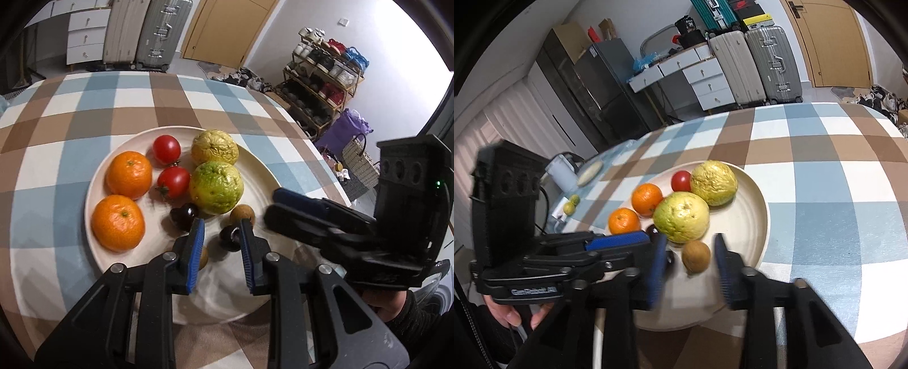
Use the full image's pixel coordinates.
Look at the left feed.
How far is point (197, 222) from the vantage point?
0.115 metres

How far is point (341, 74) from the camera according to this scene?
0.982 m

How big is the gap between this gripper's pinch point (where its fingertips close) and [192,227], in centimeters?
2.8

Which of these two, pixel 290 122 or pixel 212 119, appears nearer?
pixel 212 119

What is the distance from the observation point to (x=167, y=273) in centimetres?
7.0

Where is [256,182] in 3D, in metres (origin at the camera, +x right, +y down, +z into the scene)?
(0.041, 0.006, 0.213)

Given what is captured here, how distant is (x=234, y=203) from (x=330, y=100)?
59.15 inches

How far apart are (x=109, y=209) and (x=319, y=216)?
17.5cm

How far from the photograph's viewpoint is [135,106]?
22.7 centimetres

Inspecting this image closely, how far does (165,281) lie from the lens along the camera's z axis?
0.063 meters

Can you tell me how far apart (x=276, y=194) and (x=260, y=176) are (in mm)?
52

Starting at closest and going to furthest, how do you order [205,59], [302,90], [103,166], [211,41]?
[103,166]
[302,90]
[211,41]
[205,59]

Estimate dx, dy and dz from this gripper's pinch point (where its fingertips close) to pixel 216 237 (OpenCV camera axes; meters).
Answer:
(-0.005, 0.021, 0.028)

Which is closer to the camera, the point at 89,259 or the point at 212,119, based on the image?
the point at 89,259

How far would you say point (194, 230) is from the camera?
0.352 ft

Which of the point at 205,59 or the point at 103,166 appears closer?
the point at 103,166

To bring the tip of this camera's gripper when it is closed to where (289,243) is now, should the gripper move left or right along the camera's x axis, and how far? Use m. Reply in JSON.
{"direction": "right", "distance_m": 0.069}

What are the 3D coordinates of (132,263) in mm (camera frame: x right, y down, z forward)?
(-70, 68, 112)

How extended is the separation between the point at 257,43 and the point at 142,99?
98.41 inches

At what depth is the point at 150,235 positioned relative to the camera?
0.134 meters

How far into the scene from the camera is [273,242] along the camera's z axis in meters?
0.171

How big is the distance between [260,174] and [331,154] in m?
0.872

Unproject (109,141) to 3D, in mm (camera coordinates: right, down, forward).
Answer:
(-134, -44, 174)

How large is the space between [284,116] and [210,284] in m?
0.436

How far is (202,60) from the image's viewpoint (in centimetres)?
190.9

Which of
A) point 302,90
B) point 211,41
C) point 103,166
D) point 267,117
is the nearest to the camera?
point 103,166

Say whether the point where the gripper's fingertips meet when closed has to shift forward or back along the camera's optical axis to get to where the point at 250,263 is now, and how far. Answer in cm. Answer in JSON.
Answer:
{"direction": "back", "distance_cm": 5.0}
